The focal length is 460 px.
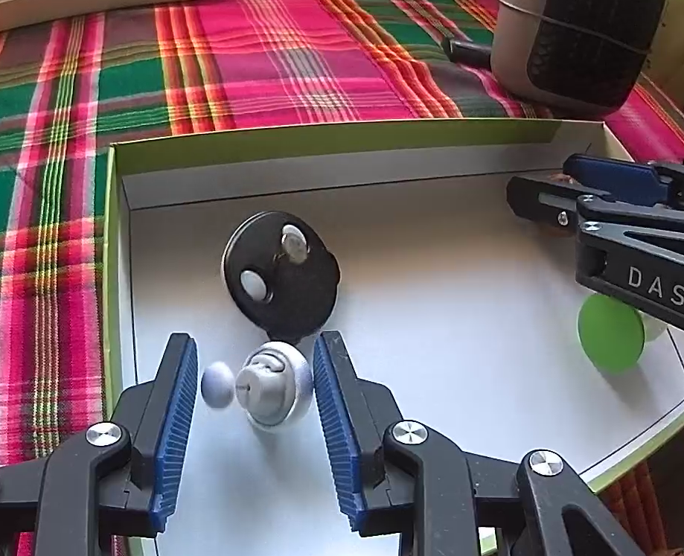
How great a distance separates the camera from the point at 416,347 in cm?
15.9

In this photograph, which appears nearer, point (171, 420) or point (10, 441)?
point (171, 420)

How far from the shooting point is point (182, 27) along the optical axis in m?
0.25

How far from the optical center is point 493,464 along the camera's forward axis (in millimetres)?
82

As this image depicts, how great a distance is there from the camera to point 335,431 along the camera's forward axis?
0.299ft

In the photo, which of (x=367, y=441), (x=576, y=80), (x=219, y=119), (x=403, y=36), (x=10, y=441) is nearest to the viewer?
(x=367, y=441)

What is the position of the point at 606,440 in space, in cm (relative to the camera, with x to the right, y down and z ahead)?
(10.7, 6.5, 15.3)

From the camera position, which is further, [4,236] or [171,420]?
[4,236]

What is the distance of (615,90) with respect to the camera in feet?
0.83

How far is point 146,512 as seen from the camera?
63 millimetres

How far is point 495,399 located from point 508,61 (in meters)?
0.20

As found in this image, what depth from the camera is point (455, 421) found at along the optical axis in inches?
5.79

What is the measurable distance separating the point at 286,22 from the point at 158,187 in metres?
0.18

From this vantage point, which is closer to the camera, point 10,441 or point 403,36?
point 10,441

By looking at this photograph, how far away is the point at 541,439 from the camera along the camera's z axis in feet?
0.49

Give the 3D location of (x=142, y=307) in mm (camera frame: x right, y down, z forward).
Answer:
(-66, 11, 144)

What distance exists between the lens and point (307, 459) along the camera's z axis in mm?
131

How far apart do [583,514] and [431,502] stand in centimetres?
2.7

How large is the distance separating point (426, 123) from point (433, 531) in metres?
0.15

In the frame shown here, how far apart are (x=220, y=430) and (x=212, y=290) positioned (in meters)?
0.05

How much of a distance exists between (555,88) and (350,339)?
0.21 metres

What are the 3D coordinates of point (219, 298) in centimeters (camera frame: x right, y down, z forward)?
(-4.1, 0.7, 15.2)

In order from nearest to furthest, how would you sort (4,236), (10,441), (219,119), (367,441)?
(367,441), (10,441), (4,236), (219,119)
